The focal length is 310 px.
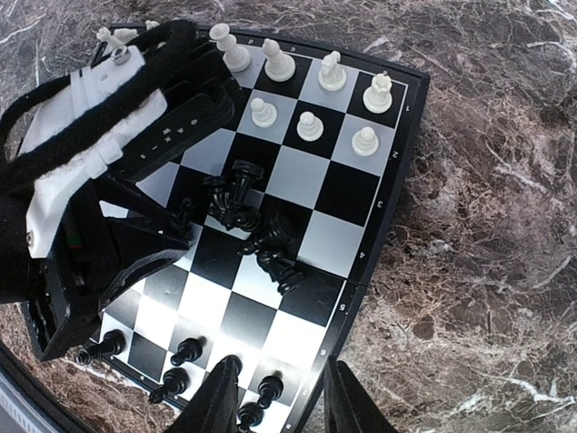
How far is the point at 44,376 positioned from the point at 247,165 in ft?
1.093

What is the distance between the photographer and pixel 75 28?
0.831 ft

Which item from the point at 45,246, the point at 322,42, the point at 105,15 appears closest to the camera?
the point at 45,246

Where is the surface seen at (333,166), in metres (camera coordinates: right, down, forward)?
(0.027, -0.030, 0.184)

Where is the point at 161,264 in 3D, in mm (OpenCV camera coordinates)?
(-77, 29, 177)

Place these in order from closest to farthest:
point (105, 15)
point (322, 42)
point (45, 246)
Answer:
point (45, 246), point (322, 42), point (105, 15)

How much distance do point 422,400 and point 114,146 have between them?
0.769 feet

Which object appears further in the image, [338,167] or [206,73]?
[338,167]

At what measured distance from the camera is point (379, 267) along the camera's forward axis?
0.632 ft

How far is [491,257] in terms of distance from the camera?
18.0 centimetres

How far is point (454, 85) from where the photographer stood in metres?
0.188

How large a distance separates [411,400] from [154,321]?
0.192m

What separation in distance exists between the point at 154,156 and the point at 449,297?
0.623 ft

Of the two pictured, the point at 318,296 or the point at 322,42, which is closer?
the point at 318,296

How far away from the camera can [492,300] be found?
0.178 metres

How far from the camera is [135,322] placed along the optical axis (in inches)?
7.96

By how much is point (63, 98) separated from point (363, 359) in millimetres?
218

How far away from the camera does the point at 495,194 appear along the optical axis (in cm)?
18.1

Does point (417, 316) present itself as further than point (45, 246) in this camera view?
Yes

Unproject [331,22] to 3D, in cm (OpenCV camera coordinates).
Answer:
(3.3, -14.7, 20.4)

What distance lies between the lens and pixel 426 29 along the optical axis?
192 millimetres

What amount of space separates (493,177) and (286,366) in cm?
18.7

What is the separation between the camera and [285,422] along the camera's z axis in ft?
0.596
